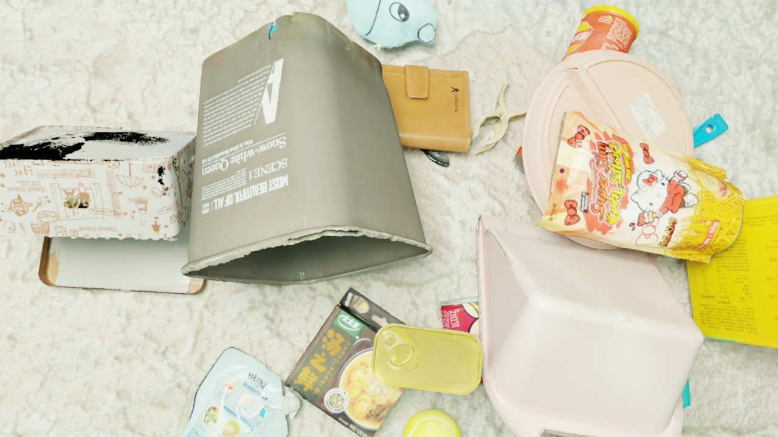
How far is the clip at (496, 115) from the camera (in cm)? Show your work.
Edges: (507, 83), (475, 154)
Real span parallel to the image plane ≈ 9.5 cm
Span in the image = √((507 − 475)² + (154 − 83)²) = 78 px
Focal length ≈ 560 px
Depth = focal length × real span / span in the image = 560 × 9.5 / 78 = 68.2 cm
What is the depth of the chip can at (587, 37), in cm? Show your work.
Edges: (607, 5), (524, 172)
Real span parallel to the image plane ≈ 22.6 cm
Span in the image = √((607 − 524)² + (172 − 5)²) = 186 px
Depth = focal length × real span / span in the image = 560 × 22.6 / 186 = 68.0 cm
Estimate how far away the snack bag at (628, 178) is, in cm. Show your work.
Edges: (552, 172), (742, 218)
Real span parallel to the image plane ≈ 20.8 cm
Span in the image = √((742 − 552)² + (218 − 172)²) = 195 px
Depth = focal length × real span / span in the image = 560 × 20.8 / 195 = 59.7 cm
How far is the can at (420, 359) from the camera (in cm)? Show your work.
Edges: (372, 352), (482, 365)
Real span parallel to the image plane ≈ 11.0 cm
Span in the image = √((482 − 372)² + (365 − 352)²) = 111 px
Depth = focal length × real span / span in the image = 560 × 11.0 / 111 = 55.5 cm
